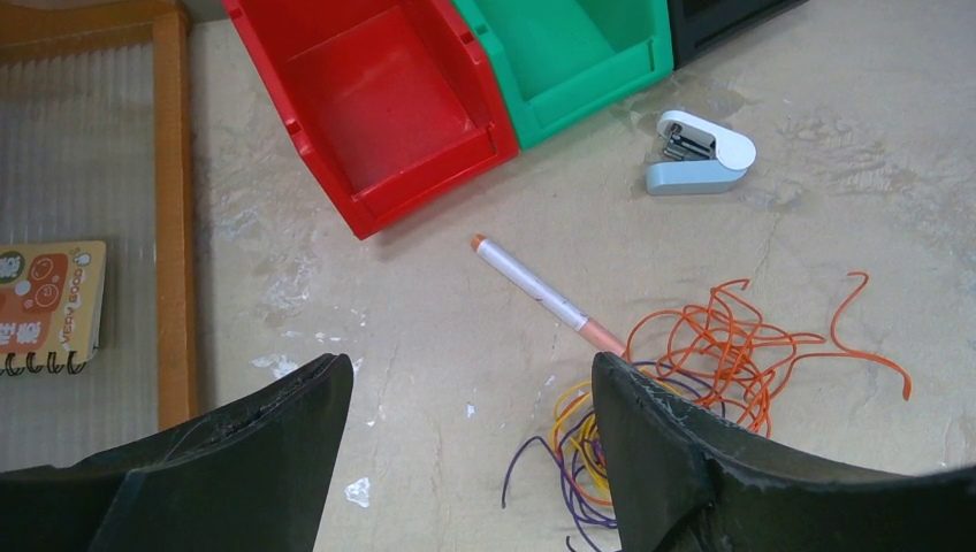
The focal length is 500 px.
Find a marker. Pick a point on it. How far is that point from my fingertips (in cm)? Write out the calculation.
Where the fingertips would meet: at (469, 364), depth ≈ 14.8 cm
Marker: at (486, 247), depth ≈ 33.2 cm
Forward = object depth - fingertip depth = 33.2 - 14.8 = 18.4 cm
Right of the fingertips ≈ 0.2 cm
Down from the fingertips ≈ -4.7 cm
Total distance = sqrt(forward^2 + right^2 + down^2) = sqrt(18.4^2 + 0.2^2 + (-4.7)^2) = 19.0 cm
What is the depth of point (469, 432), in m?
0.313
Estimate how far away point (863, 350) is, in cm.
31.8
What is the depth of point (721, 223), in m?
0.340
